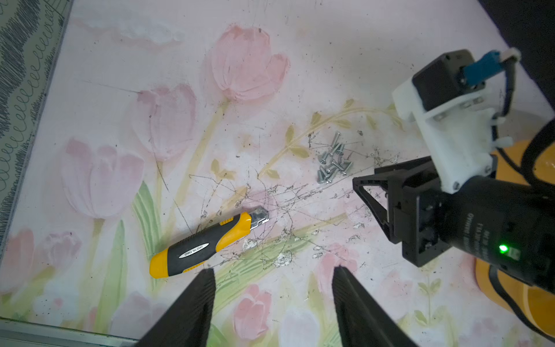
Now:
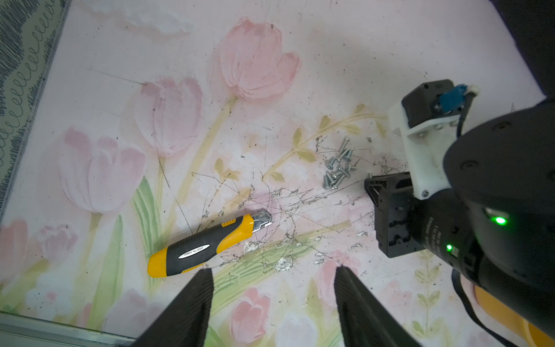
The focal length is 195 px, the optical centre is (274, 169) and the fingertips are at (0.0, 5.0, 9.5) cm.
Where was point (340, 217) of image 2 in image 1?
[336, 210]
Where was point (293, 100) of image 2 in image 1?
[284, 99]
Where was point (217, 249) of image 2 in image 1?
[216, 247]
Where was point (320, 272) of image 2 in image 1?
[319, 266]
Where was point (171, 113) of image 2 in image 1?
[167, 119]
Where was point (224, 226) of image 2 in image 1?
[222, 224]
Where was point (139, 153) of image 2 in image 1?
[138, 159]
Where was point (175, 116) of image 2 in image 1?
[171, 121]
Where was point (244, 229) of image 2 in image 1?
[242, 227]
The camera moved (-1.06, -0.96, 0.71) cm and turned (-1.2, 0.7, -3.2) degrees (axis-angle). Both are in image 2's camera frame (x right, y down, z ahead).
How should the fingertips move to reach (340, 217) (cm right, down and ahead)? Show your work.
Same point in image 1: (336, 210)
Lens distortion: small
Without the rotation = (336, 210) rotated by (1.2, -0.7, 3.2) degrees = (331, 209)
Disparity in x = 331 - 340 = -9 px, too small to triangulate
Depth by eye: about 28.1 cm
Right of the camera: about 9.6 cm
Down from the camera: about 6.4 cm
Offset = (right, down, depth) - fingertips = (9.6, 6.4, 28.1) - (0.0, 5.0, 9.5) = (9.6, 1.4, 18.6) cm
If I closed now, would that point be between the fingertips? no
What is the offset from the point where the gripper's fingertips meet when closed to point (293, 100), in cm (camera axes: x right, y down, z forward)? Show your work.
Same point in image 1: (284, 99)
Lens distortion: small
Without the rotation = (284, 99) rotated by (1.2, -0.7, 3.2) degrees = (286, 95)
Disparity in x = 286 - 293 = -7 px, too small to triangulate
Depth by eye: about 27.9 cm
Right of the camera: about 2.8 cm
Down from the camera: about -9.3 cm
Offset = (right, down, depth) - fingertips = (2.8, -9.3, 27.9) - (0.0, 5.0, 9.5) = (2.8, -14.3, 18.4) cm
If I closed now, would that point be between the fingertips? no
